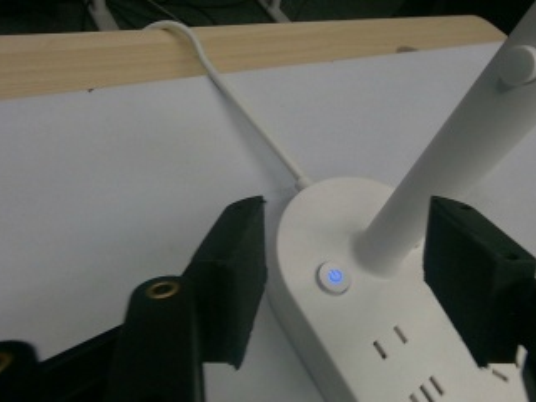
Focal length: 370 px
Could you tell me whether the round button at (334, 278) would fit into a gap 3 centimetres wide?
yes

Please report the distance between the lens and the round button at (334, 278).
16.4 centimetres

